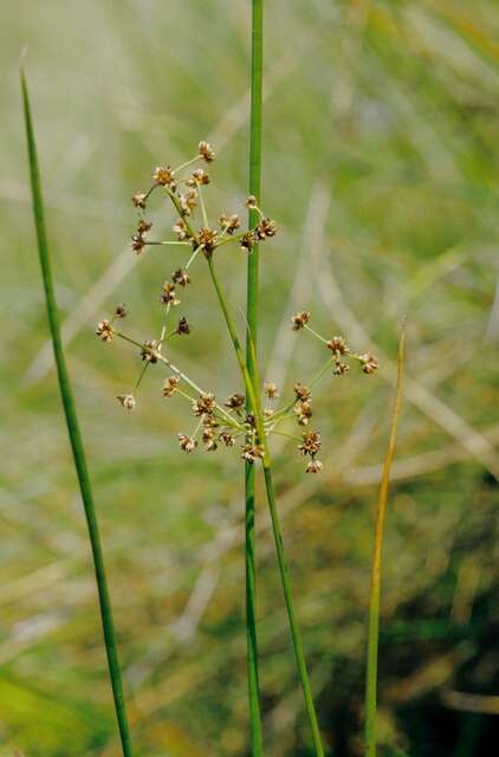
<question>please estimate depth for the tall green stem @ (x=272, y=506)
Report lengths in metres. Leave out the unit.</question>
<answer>0.364</answer>
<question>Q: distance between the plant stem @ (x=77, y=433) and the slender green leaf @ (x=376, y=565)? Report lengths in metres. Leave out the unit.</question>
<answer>0.086</answer>
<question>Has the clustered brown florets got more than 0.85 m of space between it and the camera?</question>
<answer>No.</answer>
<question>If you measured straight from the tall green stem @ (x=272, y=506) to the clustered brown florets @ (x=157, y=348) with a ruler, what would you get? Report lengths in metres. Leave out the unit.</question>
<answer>0.051</answer>
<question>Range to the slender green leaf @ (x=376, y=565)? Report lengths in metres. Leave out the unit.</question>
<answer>0.386</answer>
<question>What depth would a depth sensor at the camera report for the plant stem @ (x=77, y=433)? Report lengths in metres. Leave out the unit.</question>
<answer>0.365</answer>
